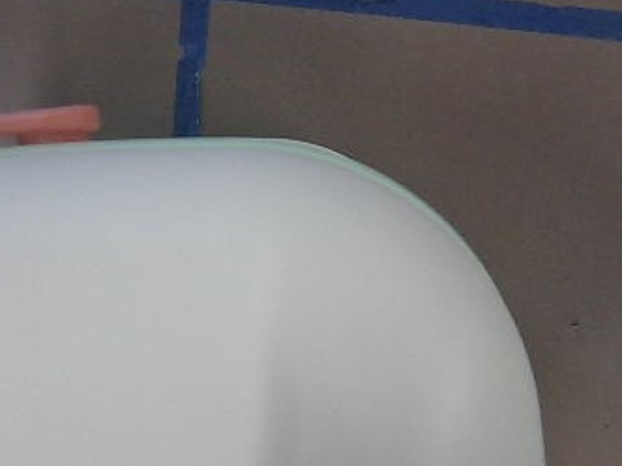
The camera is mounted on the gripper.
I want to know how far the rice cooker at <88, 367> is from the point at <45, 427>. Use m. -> 0.013 m
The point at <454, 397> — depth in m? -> 0.150 m
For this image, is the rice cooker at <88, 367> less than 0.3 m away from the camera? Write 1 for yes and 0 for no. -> 1
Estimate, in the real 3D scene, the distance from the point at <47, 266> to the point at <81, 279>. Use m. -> 0.006 m
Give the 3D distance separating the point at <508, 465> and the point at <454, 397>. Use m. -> 0.018 m
